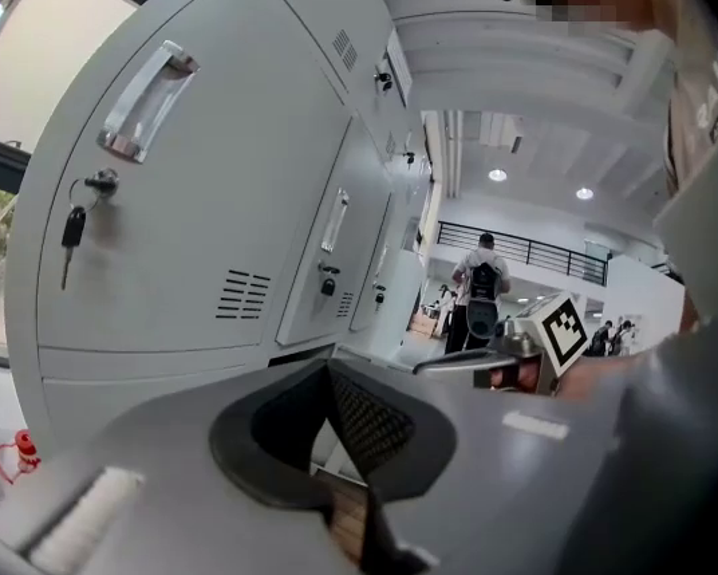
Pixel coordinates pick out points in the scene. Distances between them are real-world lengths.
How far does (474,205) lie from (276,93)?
793.5 cm

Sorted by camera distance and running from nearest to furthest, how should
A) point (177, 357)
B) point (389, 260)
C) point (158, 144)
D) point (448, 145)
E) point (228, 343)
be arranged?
point (158, 144), point (177, 357), point (228, 343), point (389, 260), point (448, 145)

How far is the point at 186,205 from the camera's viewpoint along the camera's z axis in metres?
0.13

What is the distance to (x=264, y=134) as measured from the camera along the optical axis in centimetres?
17.2

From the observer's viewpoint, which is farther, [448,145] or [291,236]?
[448,145]

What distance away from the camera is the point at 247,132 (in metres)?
0.15

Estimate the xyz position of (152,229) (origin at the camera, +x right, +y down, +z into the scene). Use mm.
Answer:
(-170, -44, 111)

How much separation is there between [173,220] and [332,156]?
260mm

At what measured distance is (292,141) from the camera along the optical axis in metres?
0.21

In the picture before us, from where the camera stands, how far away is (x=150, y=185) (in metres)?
0.10

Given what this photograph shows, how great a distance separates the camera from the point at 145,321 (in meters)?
0.12

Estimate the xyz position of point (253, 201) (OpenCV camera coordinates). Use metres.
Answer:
(-0.117, -0.096, 0.195)

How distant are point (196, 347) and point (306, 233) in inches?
8.47

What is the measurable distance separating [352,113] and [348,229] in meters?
0.23

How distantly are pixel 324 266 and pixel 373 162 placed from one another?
278 millimetres

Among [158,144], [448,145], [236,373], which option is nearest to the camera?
[158,144]

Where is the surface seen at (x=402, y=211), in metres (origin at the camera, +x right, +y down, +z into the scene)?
(0.171, -0.288, 0.738)

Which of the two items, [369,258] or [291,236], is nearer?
[291,236]

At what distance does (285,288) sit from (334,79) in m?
0.35

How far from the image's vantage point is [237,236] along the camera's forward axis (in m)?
0.19

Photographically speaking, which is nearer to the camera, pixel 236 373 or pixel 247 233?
pixel 247 233

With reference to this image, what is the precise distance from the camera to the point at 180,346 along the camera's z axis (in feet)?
0.54

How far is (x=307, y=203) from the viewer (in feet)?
0.90
